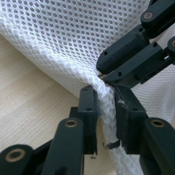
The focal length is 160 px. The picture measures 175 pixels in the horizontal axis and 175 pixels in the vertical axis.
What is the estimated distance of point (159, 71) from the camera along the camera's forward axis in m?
0.103

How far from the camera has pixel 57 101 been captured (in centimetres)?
15.4

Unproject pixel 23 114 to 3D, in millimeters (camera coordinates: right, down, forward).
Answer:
(-55, 24, 139)

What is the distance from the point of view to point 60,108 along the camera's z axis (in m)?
0.151

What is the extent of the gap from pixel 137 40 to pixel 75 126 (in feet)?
0.208

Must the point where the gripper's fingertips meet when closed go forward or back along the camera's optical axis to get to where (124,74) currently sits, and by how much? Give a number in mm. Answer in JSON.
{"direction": "back", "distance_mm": 26}

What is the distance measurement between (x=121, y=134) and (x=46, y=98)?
9.4 cm

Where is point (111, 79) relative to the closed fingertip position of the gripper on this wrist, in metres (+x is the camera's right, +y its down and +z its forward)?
(0.001, -0.012, -0.022)

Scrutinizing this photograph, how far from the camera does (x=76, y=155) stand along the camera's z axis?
0.051 meters

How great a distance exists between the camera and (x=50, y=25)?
14.8 cm

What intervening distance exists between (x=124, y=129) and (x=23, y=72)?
0.122 m

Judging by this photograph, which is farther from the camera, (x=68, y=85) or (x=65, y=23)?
(x=65, y=23)

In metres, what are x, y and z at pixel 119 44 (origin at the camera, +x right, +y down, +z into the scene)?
(0.019, -0.026, 0.096)

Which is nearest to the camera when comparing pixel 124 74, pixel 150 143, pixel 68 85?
pixel 150 143

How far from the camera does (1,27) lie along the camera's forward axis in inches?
4.33

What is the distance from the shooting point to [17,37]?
0.106m

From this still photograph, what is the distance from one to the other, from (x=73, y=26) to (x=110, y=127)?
10.3cm

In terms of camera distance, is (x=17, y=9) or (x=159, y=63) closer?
(x=159, y=63)

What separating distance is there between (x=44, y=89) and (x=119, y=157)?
0.097m

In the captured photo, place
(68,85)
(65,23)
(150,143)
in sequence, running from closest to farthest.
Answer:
1. (150,143)
2. (68,85)
3. (65,23)

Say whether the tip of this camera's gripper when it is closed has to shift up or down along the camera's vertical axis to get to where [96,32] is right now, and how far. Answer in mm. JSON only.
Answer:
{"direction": "up", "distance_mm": 61}

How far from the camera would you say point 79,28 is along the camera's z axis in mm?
150

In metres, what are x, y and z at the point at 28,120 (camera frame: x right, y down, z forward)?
(-0.051, 0.029, 0.138)

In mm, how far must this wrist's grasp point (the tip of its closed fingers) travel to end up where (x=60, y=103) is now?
57

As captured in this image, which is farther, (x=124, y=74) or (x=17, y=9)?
(x=17, y=9)

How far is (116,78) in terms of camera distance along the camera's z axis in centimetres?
9.0
